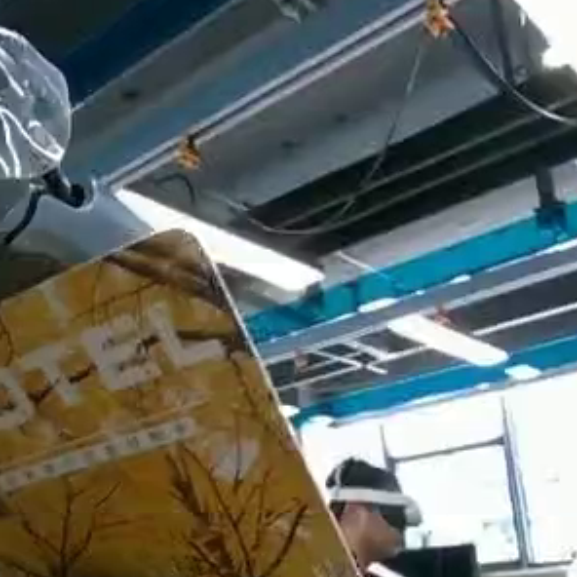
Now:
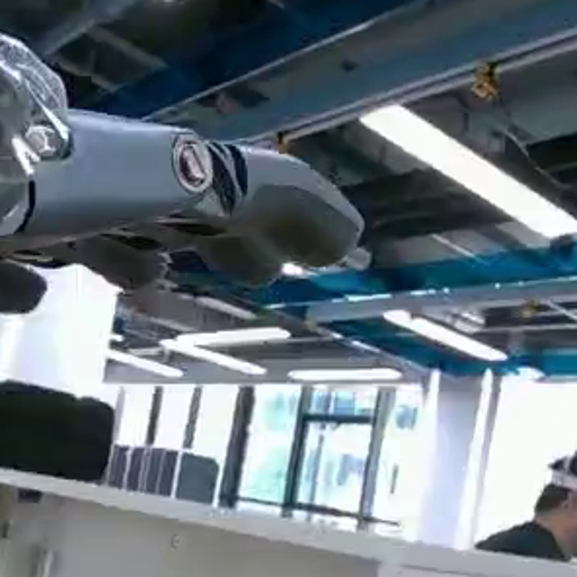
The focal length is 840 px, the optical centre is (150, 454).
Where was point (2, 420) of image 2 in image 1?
out of view
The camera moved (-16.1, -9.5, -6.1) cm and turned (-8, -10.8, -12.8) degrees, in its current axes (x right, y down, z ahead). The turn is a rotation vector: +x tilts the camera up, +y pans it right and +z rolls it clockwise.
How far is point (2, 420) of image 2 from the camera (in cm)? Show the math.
In image 1: out of view, so can't triangulate
Depth ≈ 105.0 cm
